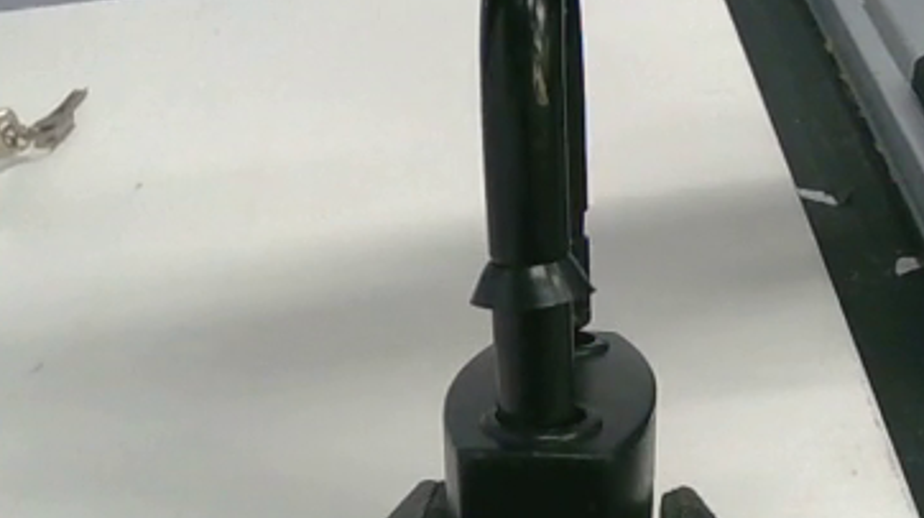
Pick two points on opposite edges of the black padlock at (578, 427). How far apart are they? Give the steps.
Physical size ≈ 2.3 cm
Edges: (445, 427), (654, 427)
Apparent size = 654 - 445 = 209 px
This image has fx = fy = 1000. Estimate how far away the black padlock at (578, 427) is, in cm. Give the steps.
Depth = focal length · physical size / apparent size = 1000 · 2.3 / 209 = 11.0 cm
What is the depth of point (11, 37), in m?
0.47
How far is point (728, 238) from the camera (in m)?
0.32
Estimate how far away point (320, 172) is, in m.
0.37
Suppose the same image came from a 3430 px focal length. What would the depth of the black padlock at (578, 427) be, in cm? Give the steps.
Depth = focal length · physical size / apparent size = 3430 · 2.3 / 209 = 37.7 cm
